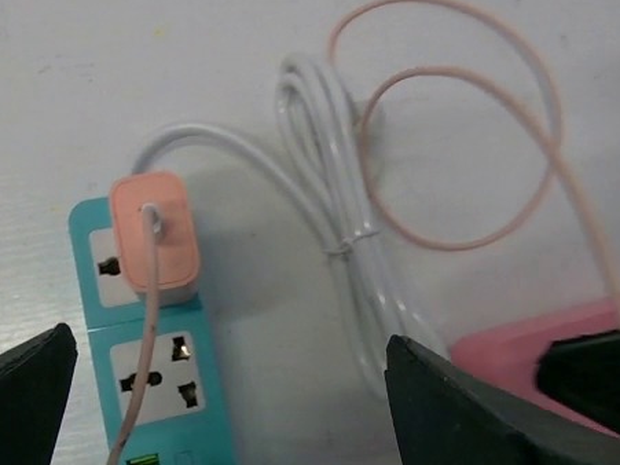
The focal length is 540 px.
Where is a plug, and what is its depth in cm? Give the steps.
Position in the image: (162, 189)
Opposite edges: (117, 246), (194, 232)
Apparent size = √((194 - 117)² + (246 - 232)²) = 78 px
Physical size ≈ 2.7 cm
Distance = focal length · physical size / apparent size = 540 · 2.7 / 78 = 18.7 cm
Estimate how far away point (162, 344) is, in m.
0.22
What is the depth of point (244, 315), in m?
0.26
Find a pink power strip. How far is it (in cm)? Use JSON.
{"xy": [502, 354], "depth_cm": 22.3}
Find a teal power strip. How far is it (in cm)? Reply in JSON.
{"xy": [180, 450], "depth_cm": 21.6}
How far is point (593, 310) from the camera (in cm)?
24.9
